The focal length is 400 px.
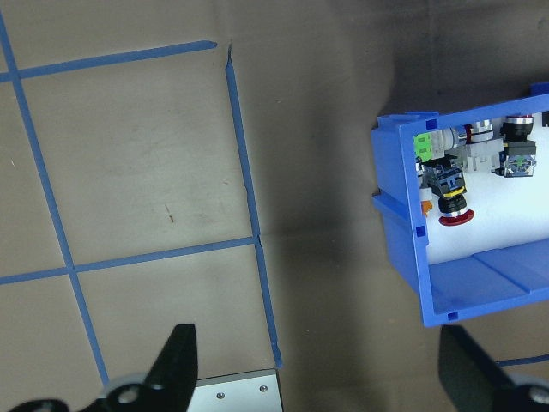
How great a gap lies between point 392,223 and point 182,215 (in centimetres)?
25.8

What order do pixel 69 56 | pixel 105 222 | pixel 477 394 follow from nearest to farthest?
pixel 477 394 < pixel 69 56 < pixel 105 222

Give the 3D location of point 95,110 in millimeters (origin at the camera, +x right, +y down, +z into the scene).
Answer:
(-213, -112, 463)

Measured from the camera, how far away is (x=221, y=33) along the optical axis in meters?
0.448

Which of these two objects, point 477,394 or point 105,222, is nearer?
point 477,394

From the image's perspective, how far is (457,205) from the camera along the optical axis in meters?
0.477

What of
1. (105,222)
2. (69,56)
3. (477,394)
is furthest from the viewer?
(105,222)

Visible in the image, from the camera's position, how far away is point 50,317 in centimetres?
52.4

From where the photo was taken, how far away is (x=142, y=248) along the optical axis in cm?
50.6

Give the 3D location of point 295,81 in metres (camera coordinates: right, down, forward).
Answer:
(0.020, -0.146, 0.464)

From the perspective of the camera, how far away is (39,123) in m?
0.463

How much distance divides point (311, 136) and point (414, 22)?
0.172 metres

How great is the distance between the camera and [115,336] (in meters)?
0.535

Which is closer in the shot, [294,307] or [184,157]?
[184,157]

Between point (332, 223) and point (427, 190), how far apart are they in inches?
4.80

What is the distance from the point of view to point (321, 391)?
0.571m

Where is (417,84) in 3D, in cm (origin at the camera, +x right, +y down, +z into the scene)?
(16.5, -14.5, 47.1)

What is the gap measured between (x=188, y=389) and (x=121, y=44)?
424 mm

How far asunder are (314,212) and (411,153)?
0.171 metres

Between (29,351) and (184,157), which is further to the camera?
(29,351)

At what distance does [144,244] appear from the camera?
1.657ft

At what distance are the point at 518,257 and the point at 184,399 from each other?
48.7cm

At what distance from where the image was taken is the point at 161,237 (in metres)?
0.504
